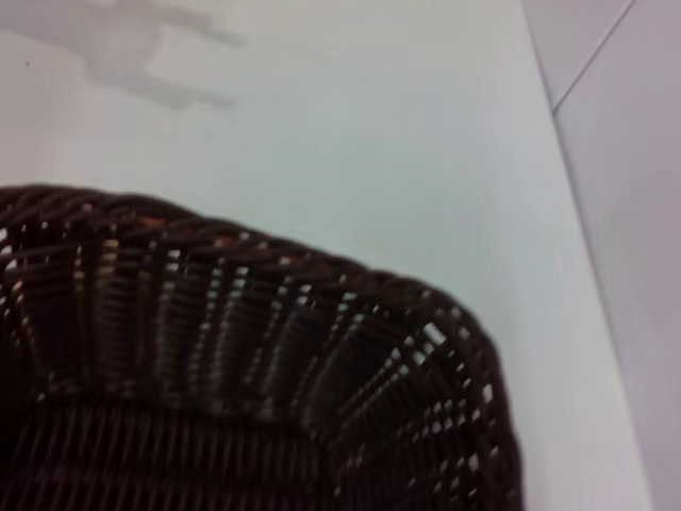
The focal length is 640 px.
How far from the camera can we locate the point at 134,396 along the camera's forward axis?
0.926 feet

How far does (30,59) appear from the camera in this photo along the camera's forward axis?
380 millimetres

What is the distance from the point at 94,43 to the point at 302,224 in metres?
0.176

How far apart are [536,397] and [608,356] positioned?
6.3 cm

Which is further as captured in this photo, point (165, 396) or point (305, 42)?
point (305, 42)

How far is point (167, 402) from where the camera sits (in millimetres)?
285

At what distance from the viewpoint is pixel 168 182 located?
361 mm

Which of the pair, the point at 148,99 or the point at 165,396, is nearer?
the point at 165,396

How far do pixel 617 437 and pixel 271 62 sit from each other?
321 mm

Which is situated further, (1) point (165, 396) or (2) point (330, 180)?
(2) point (330, 180)

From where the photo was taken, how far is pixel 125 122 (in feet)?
1.232

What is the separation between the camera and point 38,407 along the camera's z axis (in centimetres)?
27.1

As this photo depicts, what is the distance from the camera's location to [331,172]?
0.404 meters

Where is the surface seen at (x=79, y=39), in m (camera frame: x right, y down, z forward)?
(-0.166, -0.134, 0.402)

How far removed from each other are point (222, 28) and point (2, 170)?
188mm

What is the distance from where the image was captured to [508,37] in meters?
0.557

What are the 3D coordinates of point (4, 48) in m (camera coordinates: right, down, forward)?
(-0.200, -0.121, 0.378)

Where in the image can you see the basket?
(266, 351)
